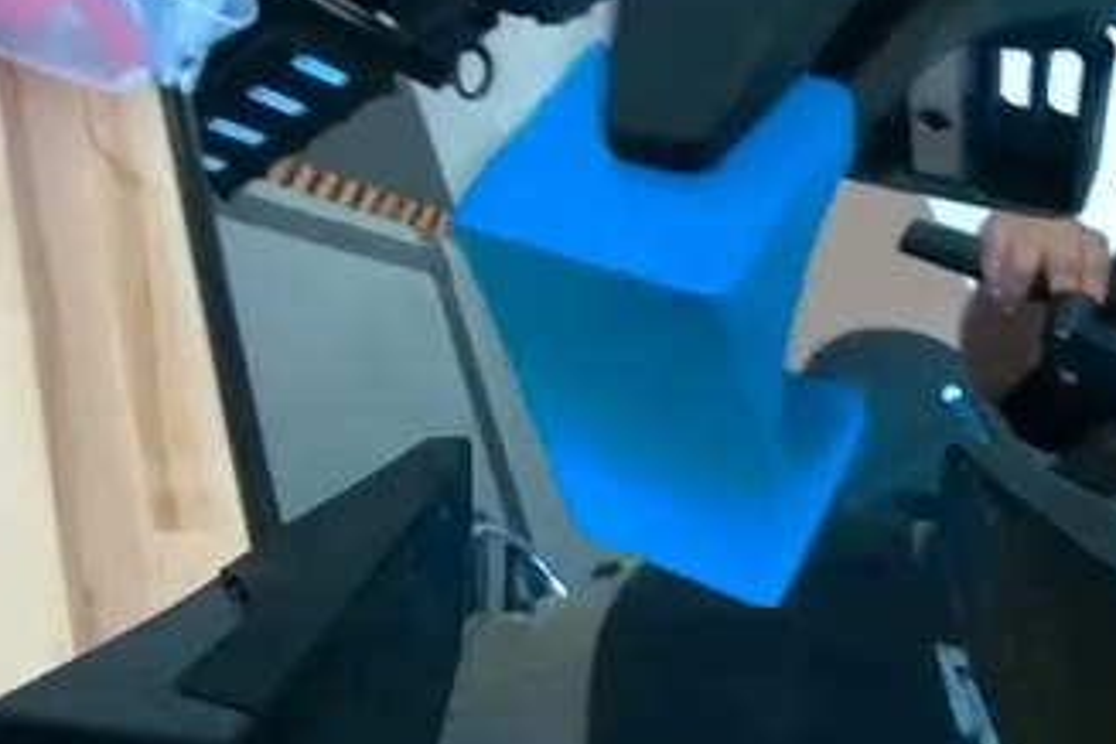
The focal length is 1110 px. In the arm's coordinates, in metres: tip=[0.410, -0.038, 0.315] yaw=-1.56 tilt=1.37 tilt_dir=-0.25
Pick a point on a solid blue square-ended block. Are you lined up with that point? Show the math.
Solid blue square-ended block: at (636, 261)
Spot straight below the gripper: below the image
Error right in the image ≈ -0.021 m
Error up in the image ≈ 0.013 m
Image right, in the arm's axes = (cos(yaw), sin(yaw)) = (cos(-1.56), sin(-1.56)) = (0.011, -1.000)
Image up, in the arm's axes = (-sin(yaw), cos(yaw)) = (1.000, 0.011)
Move = error right · image right + error up · image up = -0.021 · (0.011, -1.000) + 0.013 · (1.000, 0.011) = (0.013, 0.021) m
Goal = tip + move = (0.410, -0.038) + (0.013, 0.021) = (0.423, -0.017) m
Length of the move = √(0.013² + 0.021²) = 0.025 m
Lined up (within 0.02 m)? 0.025 ≥ 0.02, so no
